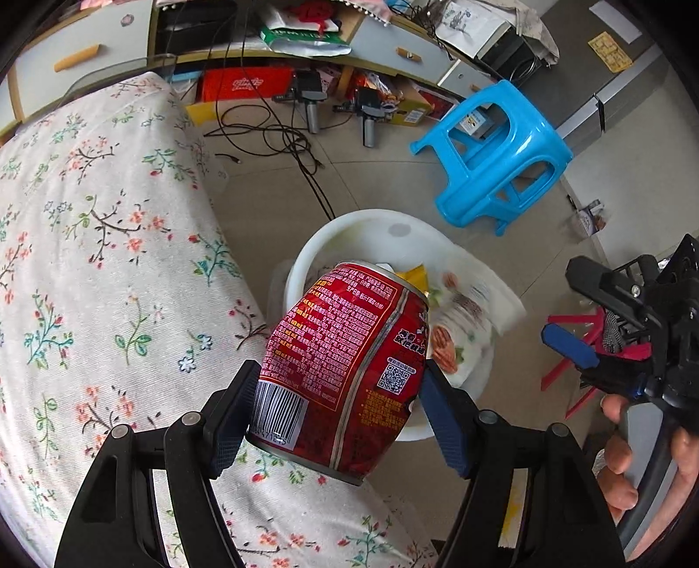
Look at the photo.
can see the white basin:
yes
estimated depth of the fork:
fork not found
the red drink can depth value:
9 centimetres
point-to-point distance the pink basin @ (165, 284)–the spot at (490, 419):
not in the image
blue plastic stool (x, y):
(503, 152)
